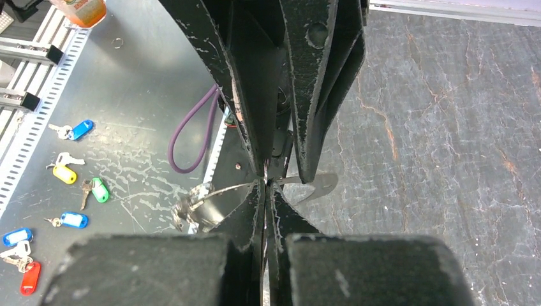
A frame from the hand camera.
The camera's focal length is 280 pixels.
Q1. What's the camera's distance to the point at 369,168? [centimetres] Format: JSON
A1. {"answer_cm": 43.9}

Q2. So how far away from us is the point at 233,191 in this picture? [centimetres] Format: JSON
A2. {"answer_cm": 44.1}

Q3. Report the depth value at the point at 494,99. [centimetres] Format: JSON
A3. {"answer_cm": 45.0}

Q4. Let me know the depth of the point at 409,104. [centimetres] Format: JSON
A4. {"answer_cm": 46.3}

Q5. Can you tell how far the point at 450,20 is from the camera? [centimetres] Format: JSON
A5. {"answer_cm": 50.1}

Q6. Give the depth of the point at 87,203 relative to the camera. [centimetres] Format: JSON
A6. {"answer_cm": 46.6}

